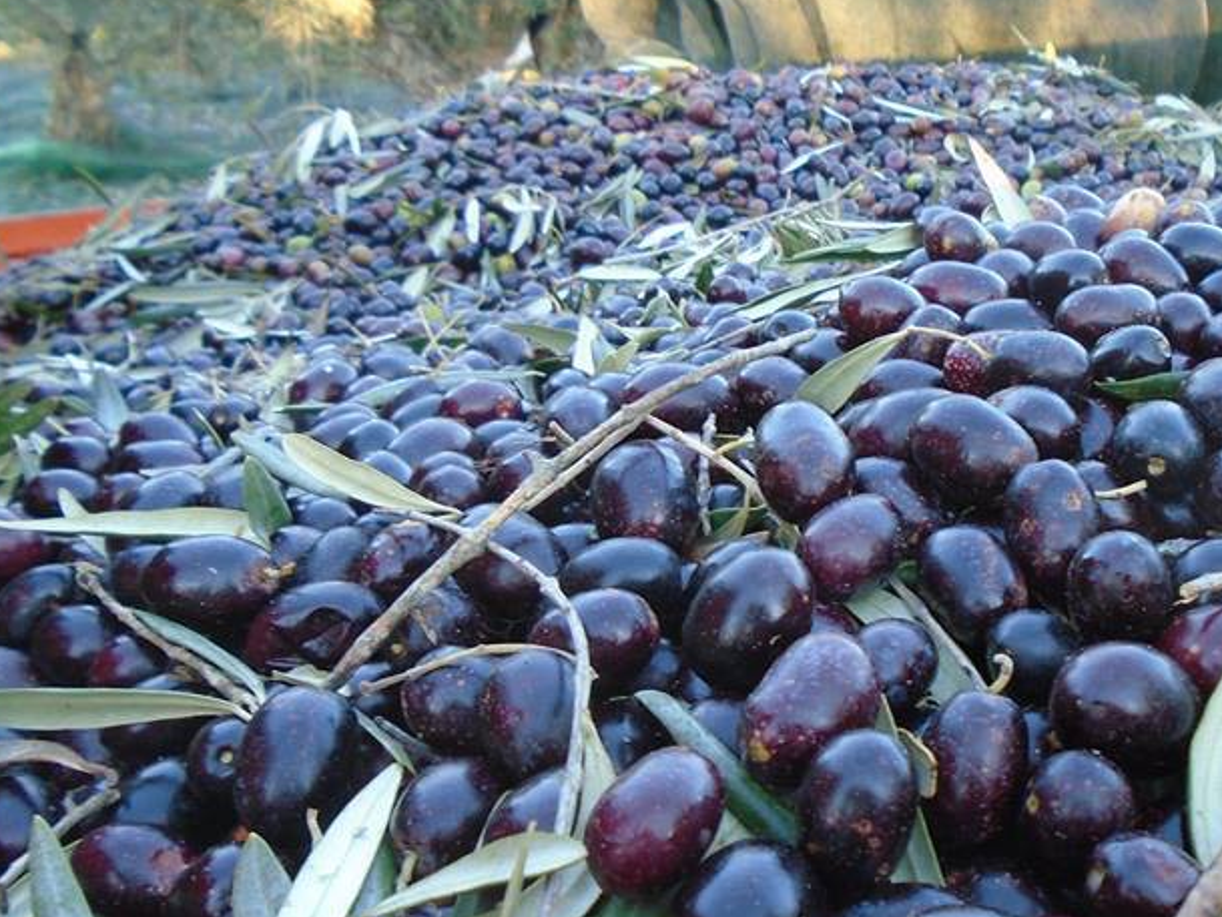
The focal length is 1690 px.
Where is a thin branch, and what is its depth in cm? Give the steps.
Location: (540, 492)
Endpoints: (328, 673), (813, 332)
Span in pixels = sqrt((813 - 328)^2 + (673 - 332)^2) = 593 px
Physical span: about 8.1 cm
Depth = focal length * physical span / span in pixels = 1690 * 8.1 / 593 = 23.1 cm
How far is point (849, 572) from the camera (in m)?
0.222
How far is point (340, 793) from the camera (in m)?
0.213
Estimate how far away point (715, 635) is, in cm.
21.3
